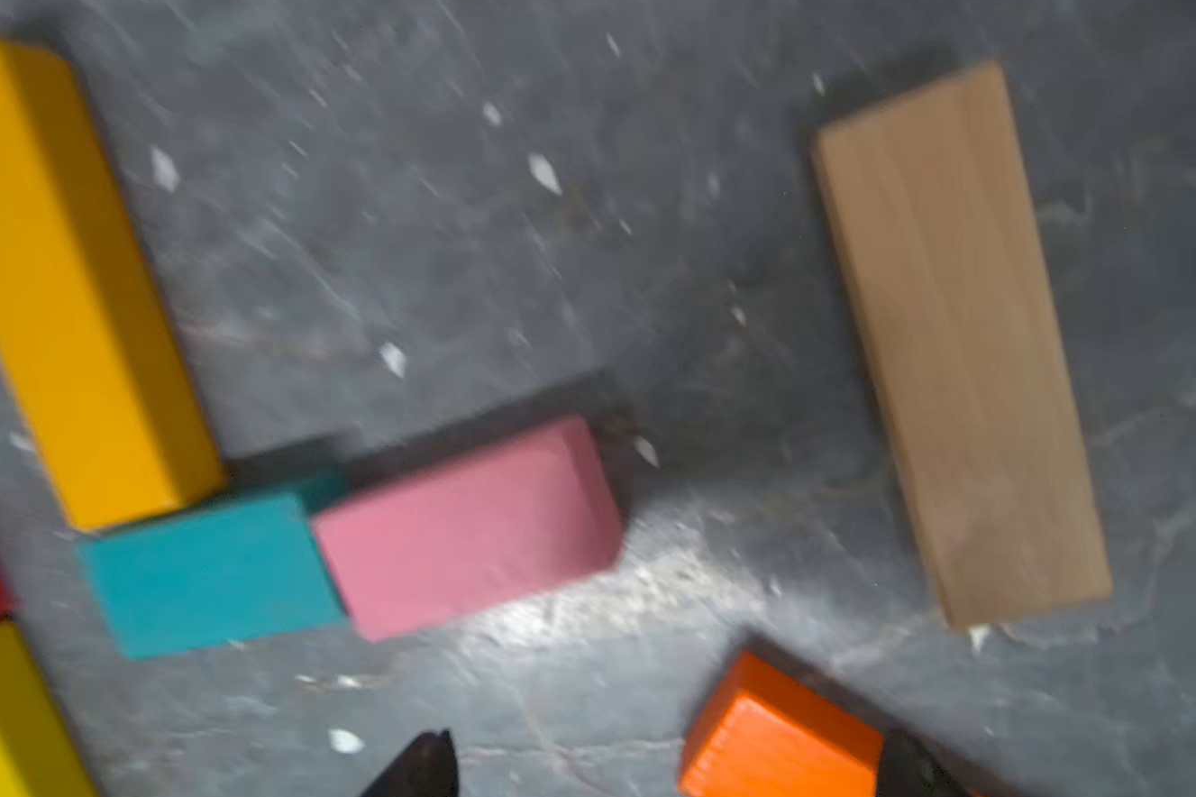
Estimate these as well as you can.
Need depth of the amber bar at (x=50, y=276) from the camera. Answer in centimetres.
The amber bar at (x=50, y=276) sits about 12.5 cm away.

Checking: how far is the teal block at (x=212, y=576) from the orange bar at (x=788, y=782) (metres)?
It's about 0.134 m.

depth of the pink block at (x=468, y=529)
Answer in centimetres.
Roughly 12.5 cm from the viewpoint.

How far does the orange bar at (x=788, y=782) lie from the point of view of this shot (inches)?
Close to 5.1 in.

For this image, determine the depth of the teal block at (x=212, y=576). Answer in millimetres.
The teal block at (x=212, y=576) sits about 136 mm away.

